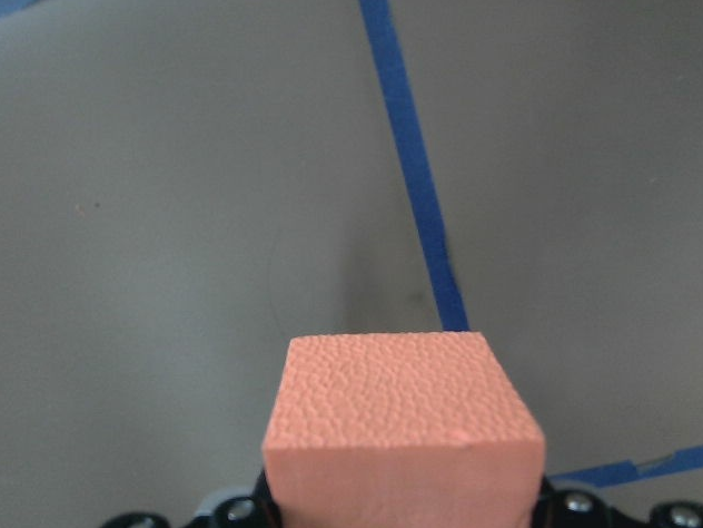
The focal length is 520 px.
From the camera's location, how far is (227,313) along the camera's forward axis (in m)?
0.20

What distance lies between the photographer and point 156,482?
0.22 meters

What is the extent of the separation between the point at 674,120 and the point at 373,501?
0.16m

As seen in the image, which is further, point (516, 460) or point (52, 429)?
point (52, 429)

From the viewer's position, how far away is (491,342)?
0.643ft

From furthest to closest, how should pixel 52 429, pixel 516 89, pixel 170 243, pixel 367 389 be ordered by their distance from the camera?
pixel 52 429 > pixel 170 243 > pixel 516 89 > pixel 367 389

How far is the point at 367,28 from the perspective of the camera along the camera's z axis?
0.18m

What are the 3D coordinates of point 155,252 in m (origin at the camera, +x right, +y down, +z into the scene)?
(-0.075, -0.004, 0.198)

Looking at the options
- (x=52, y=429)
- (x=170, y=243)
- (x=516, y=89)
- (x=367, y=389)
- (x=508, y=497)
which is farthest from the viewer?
(x=52, y=429)

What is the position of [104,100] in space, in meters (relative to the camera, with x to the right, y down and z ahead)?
(-0.090, -0.059, 0.188)

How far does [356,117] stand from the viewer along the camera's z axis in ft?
0.60

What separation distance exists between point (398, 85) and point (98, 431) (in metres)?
0.18

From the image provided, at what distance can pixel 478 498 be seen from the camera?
0.12 metres

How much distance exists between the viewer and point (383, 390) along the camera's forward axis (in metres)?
0.14

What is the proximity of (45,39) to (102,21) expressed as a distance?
0.02 metres

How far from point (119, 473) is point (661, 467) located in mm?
222

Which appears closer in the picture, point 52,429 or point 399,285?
point 399,285

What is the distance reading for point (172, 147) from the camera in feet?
0.62

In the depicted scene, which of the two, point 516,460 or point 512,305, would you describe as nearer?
point 516,460

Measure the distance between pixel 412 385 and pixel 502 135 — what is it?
95mm

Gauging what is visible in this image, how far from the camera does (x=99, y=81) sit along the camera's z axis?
7.34 inches

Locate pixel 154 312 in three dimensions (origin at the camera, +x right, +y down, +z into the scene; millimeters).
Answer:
(-78, 19, 204)

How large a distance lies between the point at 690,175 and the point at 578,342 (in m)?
0.07
